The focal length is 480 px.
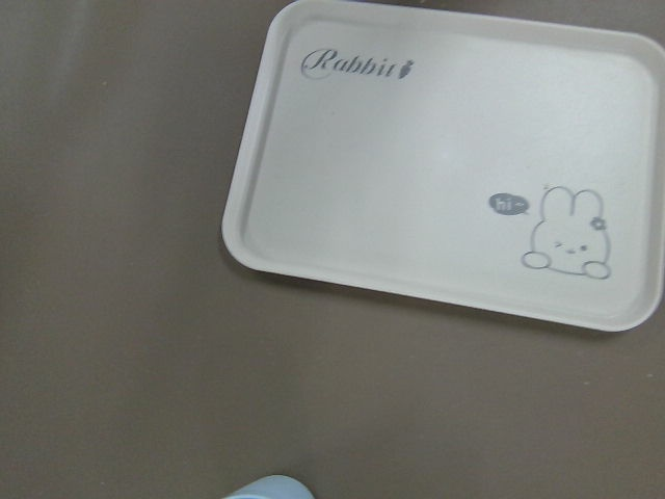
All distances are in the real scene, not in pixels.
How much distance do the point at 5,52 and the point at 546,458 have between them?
527 millimetres

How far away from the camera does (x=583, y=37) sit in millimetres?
369

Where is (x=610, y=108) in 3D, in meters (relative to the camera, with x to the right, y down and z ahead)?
(0.206, -0.104, 0.356)

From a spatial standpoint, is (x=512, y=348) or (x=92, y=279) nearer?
(x=512, y=348)

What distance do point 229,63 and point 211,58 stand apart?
0.052 feet

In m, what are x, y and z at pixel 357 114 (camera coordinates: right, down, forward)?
(0.019, -0.103, 0.371)

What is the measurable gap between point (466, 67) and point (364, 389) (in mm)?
254

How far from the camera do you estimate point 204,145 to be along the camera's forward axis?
1.236 ft

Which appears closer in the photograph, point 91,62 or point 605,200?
point 605,200

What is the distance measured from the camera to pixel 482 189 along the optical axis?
35.2 centimetres

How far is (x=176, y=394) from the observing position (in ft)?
1.116

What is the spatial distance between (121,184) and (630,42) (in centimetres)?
40.7

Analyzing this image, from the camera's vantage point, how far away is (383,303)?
342 millimetres

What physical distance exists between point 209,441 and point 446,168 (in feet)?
0.845

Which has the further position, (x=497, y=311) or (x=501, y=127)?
(x=501, y=127)

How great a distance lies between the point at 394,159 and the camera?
1.186ft

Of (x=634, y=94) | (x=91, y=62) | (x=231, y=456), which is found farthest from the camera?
(x=91, y=62)

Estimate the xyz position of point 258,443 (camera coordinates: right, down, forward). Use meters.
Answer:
(-0.052, 0.134, 0.330)

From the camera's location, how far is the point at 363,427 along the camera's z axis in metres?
0.327

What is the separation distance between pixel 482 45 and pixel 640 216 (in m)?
0.173

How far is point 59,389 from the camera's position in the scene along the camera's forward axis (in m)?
0.347

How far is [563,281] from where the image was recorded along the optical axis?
33.5 centimetres

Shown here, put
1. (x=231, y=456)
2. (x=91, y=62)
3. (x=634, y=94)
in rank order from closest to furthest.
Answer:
(x=231, y=456), (x=634, y=94), (x=91, y=62)
